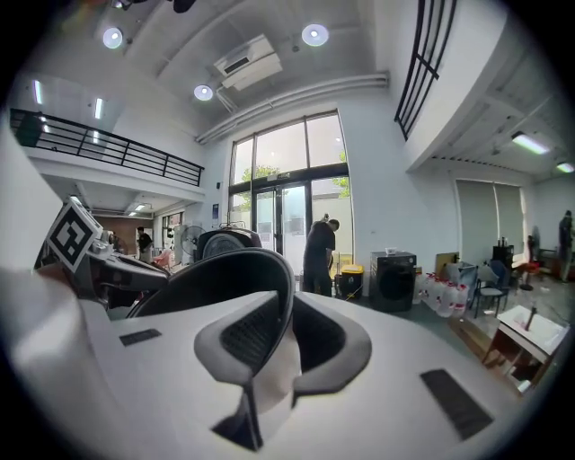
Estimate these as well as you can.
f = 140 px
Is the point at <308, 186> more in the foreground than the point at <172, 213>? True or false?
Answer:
true
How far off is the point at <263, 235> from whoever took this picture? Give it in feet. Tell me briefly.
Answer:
The camera is 11.7 ft from the point at <263, 235>.
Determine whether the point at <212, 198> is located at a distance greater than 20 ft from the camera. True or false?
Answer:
false
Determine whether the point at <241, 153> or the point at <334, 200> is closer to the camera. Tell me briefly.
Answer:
the point at <334, 200>
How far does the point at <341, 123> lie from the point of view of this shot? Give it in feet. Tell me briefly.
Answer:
Depth: 8.5 ft.
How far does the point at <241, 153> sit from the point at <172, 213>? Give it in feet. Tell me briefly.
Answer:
My estimate is 14.4 ft.
